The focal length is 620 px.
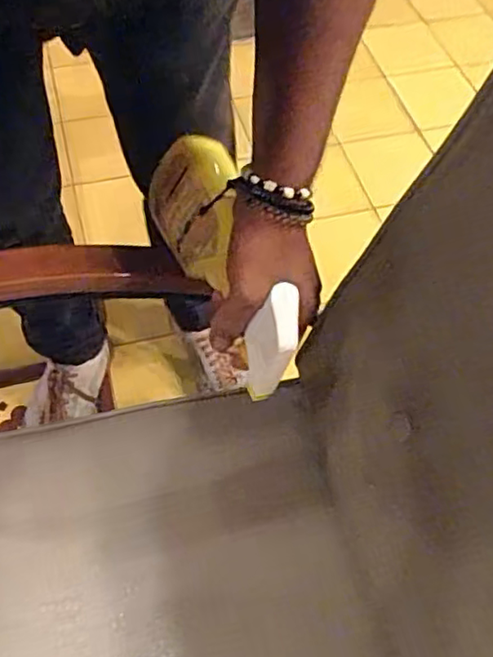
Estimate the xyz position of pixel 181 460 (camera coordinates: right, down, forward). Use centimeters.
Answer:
(-7.3, 14.6, 69.9)

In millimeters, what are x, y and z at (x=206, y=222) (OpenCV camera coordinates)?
(-33, -87, 506)

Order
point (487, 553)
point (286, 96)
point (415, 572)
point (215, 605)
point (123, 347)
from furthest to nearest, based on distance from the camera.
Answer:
1. point (123, 347)
2. point (215, 605)
3. point (415, 572)
4. point (487, 553)
5. point (286, 96)

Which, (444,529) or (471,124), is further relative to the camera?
(444,529)

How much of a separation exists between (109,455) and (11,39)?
44.9cm

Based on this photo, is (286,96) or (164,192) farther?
(164,192)

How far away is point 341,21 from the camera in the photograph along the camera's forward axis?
386mm

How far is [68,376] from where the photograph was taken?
0.982 m

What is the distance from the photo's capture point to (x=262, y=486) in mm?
679

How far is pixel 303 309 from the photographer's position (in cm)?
45.9

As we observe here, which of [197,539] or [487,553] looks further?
[197,539]

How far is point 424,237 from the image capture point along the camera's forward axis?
1.669 feet

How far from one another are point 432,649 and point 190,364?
0.623 metres

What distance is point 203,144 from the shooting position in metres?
0.519

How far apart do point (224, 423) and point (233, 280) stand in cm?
28.8

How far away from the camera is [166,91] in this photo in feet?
2.140

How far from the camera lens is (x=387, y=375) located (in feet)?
1.859

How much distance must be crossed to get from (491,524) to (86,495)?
1.332 ft

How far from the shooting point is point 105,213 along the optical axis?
43.50 inches

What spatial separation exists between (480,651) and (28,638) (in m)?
0.398

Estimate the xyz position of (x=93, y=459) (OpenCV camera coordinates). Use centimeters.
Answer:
(-17.1, 14.5, 69.8)

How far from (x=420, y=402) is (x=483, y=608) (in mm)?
157

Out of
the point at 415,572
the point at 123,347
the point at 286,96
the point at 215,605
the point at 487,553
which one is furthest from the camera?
the point at 123,347
